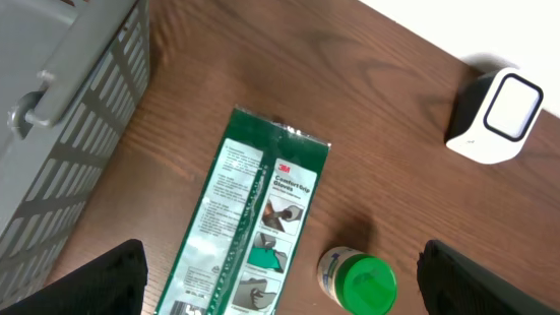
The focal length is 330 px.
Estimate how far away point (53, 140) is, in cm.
15.8
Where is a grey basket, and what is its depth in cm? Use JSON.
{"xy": [92, 45], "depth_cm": 14.4}
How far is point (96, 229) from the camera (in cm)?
37.5
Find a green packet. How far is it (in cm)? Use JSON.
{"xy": [224, 287], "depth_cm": 38.5}
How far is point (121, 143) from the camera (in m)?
0.397
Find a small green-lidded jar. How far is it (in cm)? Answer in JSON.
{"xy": [357, 280], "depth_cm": 35.8}
